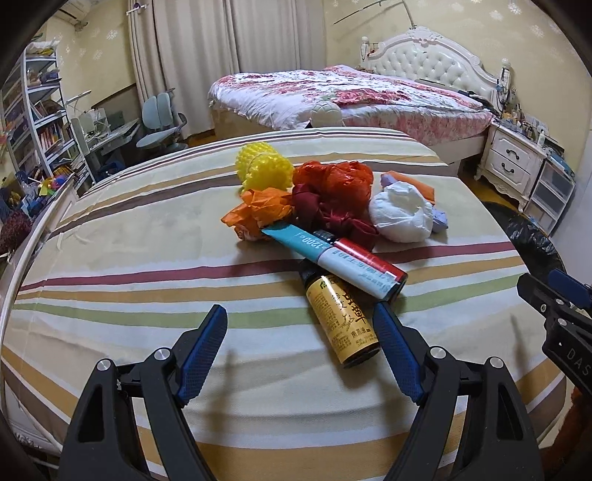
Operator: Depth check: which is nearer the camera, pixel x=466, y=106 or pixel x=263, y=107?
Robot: pixel x=263, y=107
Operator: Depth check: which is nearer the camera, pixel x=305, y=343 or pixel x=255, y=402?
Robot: pixel x=255, y=402
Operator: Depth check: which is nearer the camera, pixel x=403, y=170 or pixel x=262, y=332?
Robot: pixel x=262, y=332
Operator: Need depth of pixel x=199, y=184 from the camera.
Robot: 263 mm
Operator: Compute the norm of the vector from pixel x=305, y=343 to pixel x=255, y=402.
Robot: 45 mm
